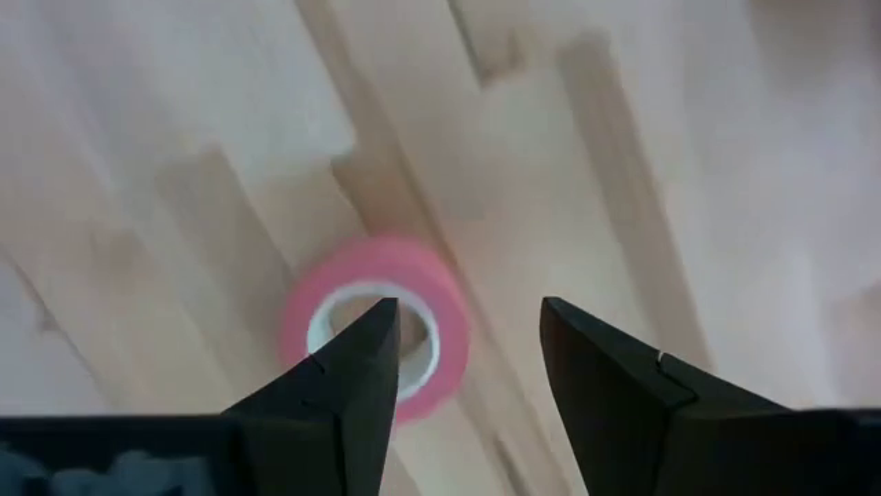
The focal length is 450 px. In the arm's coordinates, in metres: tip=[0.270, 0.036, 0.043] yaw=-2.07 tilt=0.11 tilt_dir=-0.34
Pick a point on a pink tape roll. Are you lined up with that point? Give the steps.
Pink tape roll: pixel (412, 281)
Going straight down, the gripper lands at: (470, 260)
Error right in the picture ≈ -0.019 m
Error up in the picture ≈ 0.001 m
Picture right, in the arm's axes = (cos(yaw), sin(yaw)) = (cos(-2.07), sin(-2.07)) = (-0.479, -0.878)
Picture up, in the arm's axes = (-sin(yaw), cos(yaw)) = (0.878, -0.479)
Move = error right × picture right + error up × picture up = -0.019 × (-0.479, -0.878) + 0.001 × (0.878, -0.479) = (0.010, 0.016) m
New position = tip + move = (0.270, 0.036) + (0.010, 0.016) = (0.280, 0.052) m
Length of the move = √(0.010² + 0.016²) = 0.019 m
Lined up (within 0.02 m)? 0.019 < 0.02, so yes
